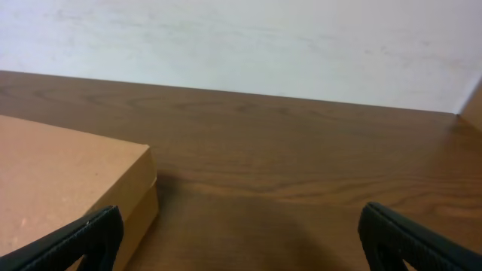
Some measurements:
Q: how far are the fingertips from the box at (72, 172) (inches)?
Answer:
7
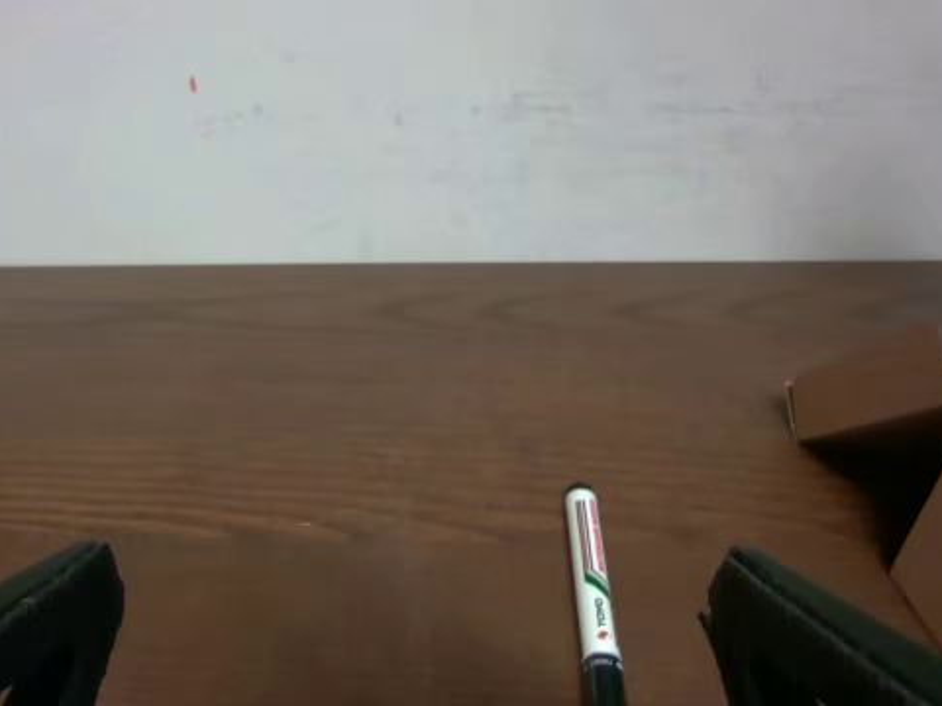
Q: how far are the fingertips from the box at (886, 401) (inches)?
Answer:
12
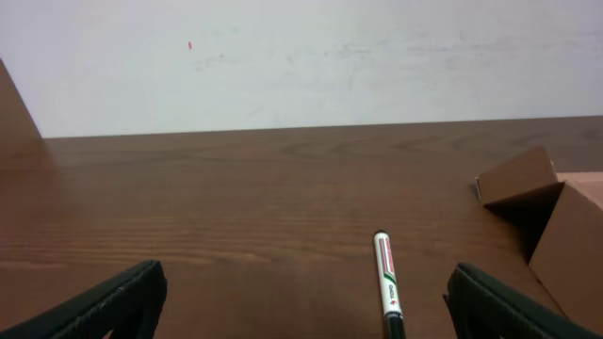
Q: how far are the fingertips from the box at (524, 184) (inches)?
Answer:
12
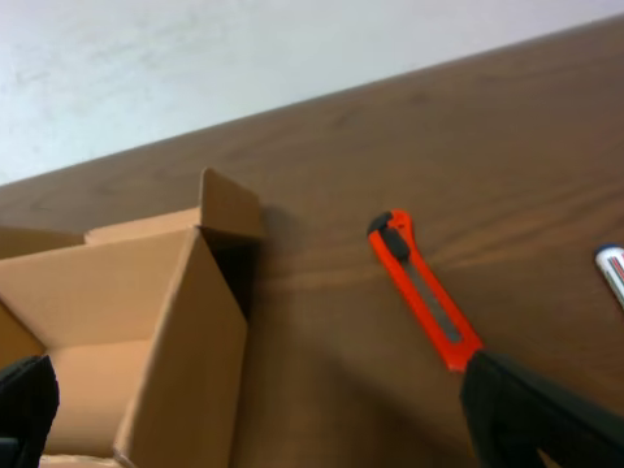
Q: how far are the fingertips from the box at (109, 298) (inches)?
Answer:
9
